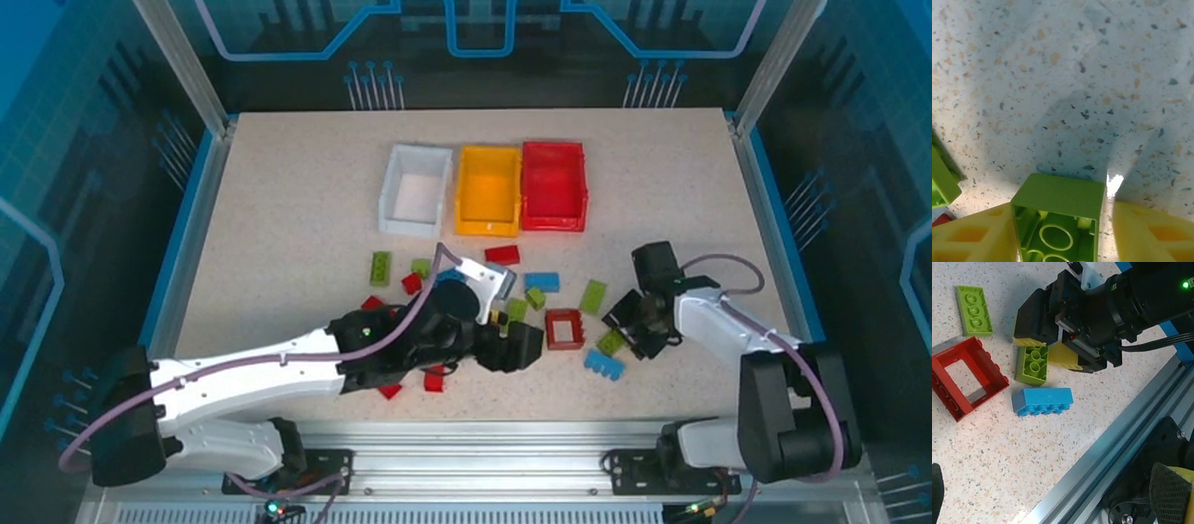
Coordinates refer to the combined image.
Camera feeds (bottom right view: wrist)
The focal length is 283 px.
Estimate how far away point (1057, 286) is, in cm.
27.4
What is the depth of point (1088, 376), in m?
0.402
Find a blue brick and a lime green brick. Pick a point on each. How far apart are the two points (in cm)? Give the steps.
Blue brick: pixel (1043, 400), depth: about 30.8 cm
Lime green brick: pixel (1031, 365), depth: about 33.1 cm
Offset across the image: about 4.2 cm
Depth offset = 33.1 - 30.8 = 2.3 cm
Total distance = sqrt(offset across the image^2 + depth offset^2) = sqrt(4.2^2 + 2.3^2) = 4.8 cm
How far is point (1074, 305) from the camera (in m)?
0.268
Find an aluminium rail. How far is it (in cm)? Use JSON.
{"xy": [1102, 478], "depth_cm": 34.9}
